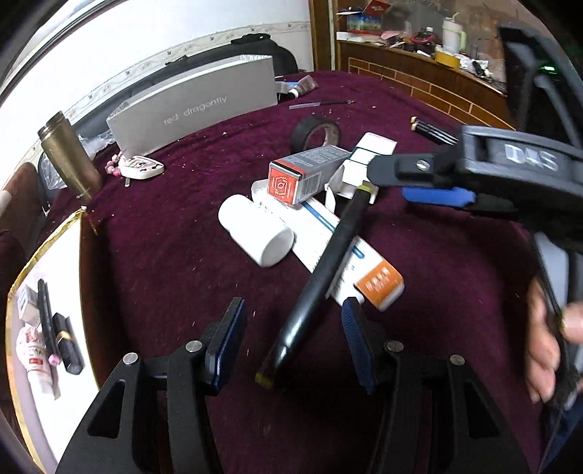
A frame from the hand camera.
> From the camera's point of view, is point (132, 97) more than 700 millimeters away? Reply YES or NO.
NO
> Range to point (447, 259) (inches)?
6.1 inches
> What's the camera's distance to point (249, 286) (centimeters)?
15.9 centimeters
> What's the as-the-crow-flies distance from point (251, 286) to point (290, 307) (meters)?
0.033 meters
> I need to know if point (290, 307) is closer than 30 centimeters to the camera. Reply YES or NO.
YES
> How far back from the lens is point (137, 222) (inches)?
8.3 inches
